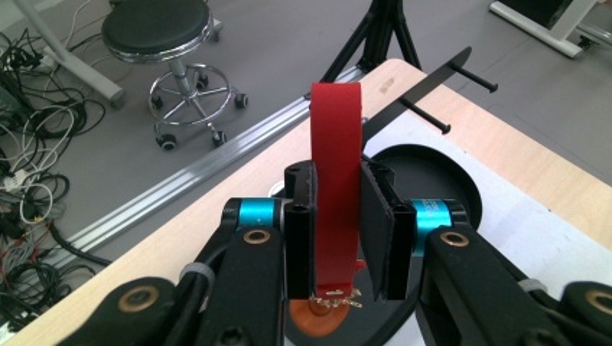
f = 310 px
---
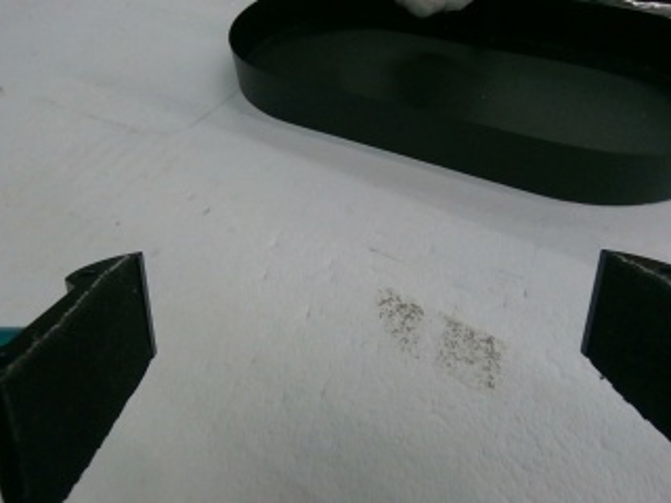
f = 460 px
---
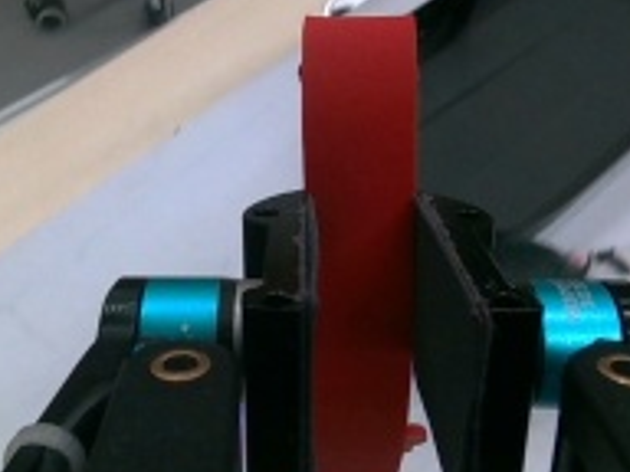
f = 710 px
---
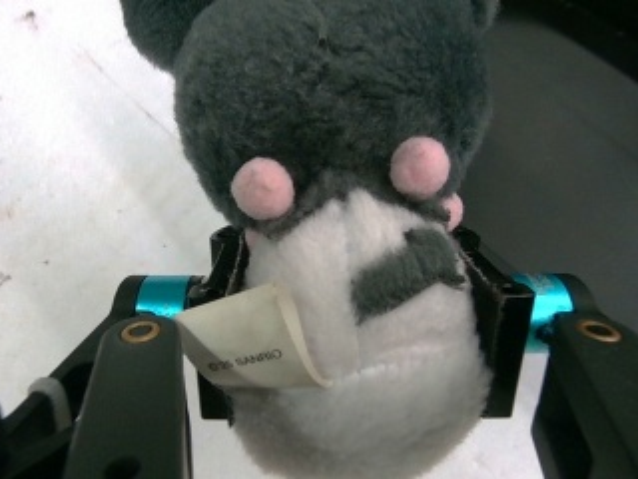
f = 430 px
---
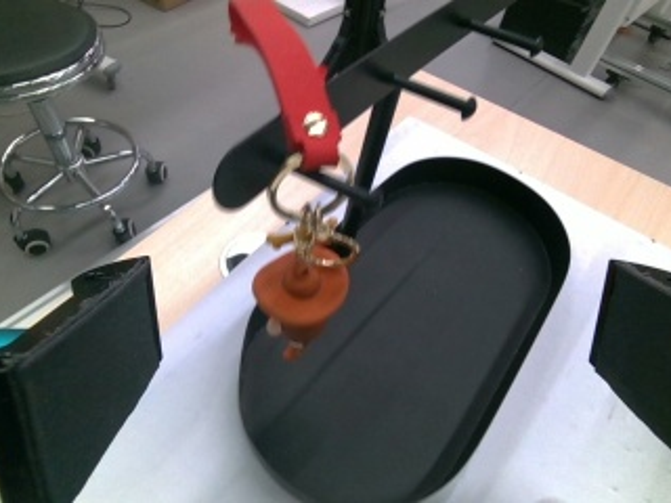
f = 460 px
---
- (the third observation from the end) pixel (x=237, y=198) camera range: 42.4 cm
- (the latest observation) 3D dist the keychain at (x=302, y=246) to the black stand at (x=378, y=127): 11.6 cm
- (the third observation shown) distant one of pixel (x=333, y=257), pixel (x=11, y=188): pixel (x=11, y=188)
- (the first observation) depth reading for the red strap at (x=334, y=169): 11.2 cm
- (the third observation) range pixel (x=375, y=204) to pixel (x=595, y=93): 40.9 cm
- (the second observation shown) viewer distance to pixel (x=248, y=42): 32.5 cm
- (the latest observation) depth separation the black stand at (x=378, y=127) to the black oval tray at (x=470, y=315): 8.0 cm
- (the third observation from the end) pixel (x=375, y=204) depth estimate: 11.2 cm
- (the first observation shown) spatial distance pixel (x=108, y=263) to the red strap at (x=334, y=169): 111.6 cm
